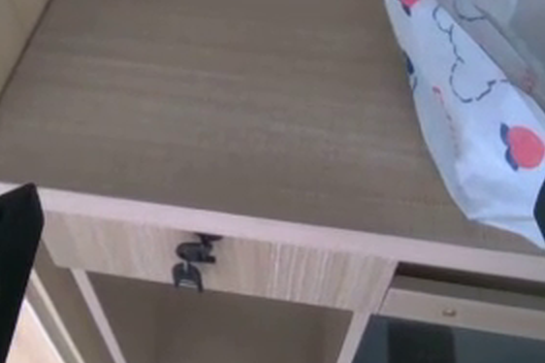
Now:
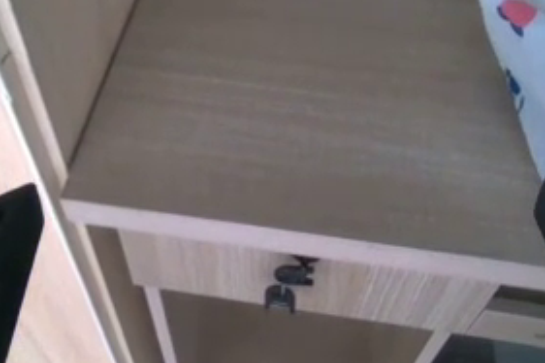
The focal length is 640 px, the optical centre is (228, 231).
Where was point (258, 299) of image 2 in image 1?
[169, 279]
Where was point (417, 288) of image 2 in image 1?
[321, 265]
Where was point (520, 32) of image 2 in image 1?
[409, 12]
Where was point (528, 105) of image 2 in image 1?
[419, 86]
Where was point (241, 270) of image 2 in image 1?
[152, 249]
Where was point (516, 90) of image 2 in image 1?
[411, 70]
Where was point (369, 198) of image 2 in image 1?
[263, 177]
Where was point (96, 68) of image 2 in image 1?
[6, 52]
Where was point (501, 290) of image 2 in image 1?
[400, 267]
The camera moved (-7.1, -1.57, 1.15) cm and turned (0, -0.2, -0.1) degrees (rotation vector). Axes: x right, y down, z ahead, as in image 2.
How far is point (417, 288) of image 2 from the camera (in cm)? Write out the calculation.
Match in image 1: (321, 265)
Lens distortion: small
Without the rotation = (321, 265) rotated by (0, 0.2, 0.1) degrees = (323, 265)
Parallax in x = 323 − 417 = -94 px
Pixels from centre = 323 − 228 = 95 px
Depth = (focal length × move right − pixels from centre × move ahead) / parallax = (640 × (-7.1) − 95 × 1.15) / (-94) = (-4544 − 109.25) / (-94) = -4653.25 / (-94) = 49.5 cm
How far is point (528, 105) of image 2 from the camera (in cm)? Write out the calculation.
Match in image 1: (419, 86)
Lens distortion: small
Without the rotation = (419, 86) rotated by (0, 0.2, 0.1) degrees = (422, 86)
Parallax in x = 422 − 528 = -106 px
Pixels from centre = 422 − 228 = 194 px
Depth = (focal length × move right − pixels from centre × move ahead) / parallax = (640 × (-7.1) − 194 × 1.15) / (-106) = (-4544 − 223.1) / (-106) = -4767.1 / (-106) = 45.0 cm
